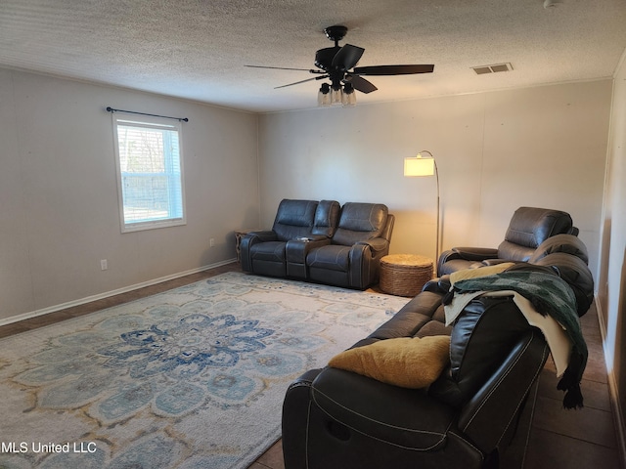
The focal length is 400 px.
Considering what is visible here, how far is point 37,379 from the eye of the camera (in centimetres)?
271

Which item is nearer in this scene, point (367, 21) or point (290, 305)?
point (367, 21)

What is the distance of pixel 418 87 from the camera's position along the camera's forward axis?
4691mm

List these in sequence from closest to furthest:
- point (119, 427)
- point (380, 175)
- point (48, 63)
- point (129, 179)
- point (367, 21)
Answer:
point (119, 427), point (367, 21), point (48, 63), point (129, 179), point (380, 175)

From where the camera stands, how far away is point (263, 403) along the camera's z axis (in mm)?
2410

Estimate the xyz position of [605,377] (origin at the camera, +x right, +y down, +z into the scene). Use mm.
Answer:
(1987, 972, 2680)

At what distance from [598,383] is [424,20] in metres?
2.67

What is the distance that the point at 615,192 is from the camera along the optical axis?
3379 millimetres

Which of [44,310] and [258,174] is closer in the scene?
[44,310]

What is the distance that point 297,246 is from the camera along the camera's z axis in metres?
5.09

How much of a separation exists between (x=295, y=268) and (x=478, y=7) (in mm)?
3506

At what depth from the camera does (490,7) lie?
2432 millimetres

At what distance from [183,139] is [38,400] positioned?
384cm

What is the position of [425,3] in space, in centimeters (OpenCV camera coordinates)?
(68, -139, 237)

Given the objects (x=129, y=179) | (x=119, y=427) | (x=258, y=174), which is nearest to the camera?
(x=119, y=427)

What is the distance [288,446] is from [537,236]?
123 inches

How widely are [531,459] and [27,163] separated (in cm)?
467

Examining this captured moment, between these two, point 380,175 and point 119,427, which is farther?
point 380,175

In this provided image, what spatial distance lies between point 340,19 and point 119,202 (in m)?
3.44

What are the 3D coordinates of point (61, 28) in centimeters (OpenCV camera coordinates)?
(-175, -143, 275)

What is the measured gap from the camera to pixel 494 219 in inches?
197

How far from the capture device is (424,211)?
5.48 metres

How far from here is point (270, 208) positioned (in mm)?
6902
